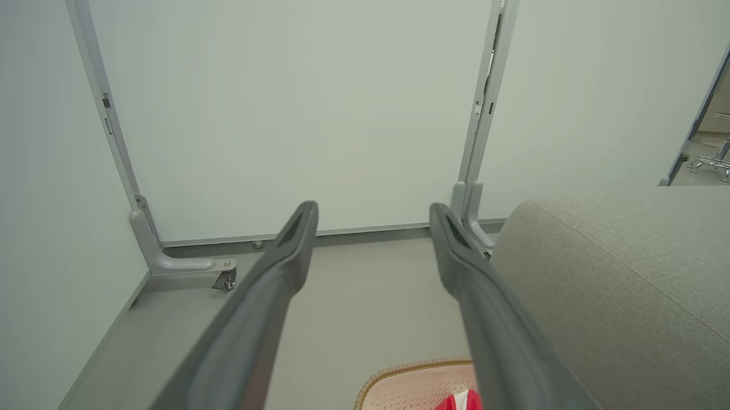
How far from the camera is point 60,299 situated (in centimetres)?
44.1

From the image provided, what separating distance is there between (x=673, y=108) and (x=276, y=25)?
1.405m

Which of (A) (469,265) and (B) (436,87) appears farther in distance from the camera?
(B) (436,87)

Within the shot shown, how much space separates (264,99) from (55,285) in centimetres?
54.9

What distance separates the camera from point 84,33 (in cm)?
54.9

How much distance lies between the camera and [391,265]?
2.947 feet

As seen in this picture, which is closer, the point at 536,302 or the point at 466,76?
the point at 536,302

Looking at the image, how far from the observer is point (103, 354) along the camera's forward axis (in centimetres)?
59.3

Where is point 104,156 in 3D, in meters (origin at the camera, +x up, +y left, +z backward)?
(0.083, 0.542, -0.561)

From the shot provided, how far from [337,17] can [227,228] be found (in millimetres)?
661

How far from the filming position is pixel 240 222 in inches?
33.56

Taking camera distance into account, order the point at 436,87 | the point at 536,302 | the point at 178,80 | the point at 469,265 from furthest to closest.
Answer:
the point at 436,87 → the point at 178,80 → the point at 536,302 → the point at 469,265

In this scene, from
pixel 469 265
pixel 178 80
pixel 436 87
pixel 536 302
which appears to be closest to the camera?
pixel 469 265

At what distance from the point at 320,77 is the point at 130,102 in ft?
1.507

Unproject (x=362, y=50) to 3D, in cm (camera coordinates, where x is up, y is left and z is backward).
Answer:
(37.3, 0.8, -71.6)

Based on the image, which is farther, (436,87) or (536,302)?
(436,87)

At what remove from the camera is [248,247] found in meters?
0.928

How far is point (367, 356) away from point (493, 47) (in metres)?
0.873

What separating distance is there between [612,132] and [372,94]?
898mm

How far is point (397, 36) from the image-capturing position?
28.25 inches

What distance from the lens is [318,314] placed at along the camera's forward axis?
0.723 metres

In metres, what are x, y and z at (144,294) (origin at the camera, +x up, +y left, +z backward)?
(-0.269, 0.607, -0.748)

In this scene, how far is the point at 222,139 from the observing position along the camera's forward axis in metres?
0.737
